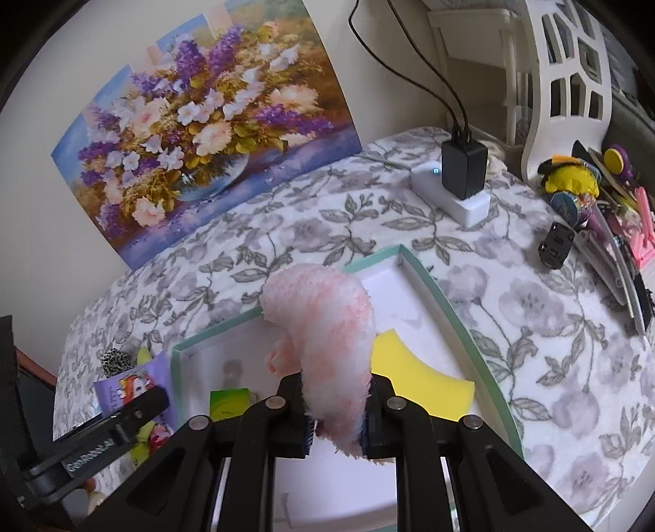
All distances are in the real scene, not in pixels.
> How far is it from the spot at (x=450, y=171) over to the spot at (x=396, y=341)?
Approximately 20.4 centimetres.
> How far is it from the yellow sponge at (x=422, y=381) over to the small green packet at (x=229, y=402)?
Approximately 17.0 centimetres.
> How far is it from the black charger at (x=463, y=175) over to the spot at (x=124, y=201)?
Approximately 59.9 centimetres.
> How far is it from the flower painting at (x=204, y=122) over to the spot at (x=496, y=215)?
Approximately 48.4 centimetres.
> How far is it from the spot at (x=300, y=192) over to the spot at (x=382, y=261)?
Approximately 23.1 centimetres.
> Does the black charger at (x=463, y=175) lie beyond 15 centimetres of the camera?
Yep.
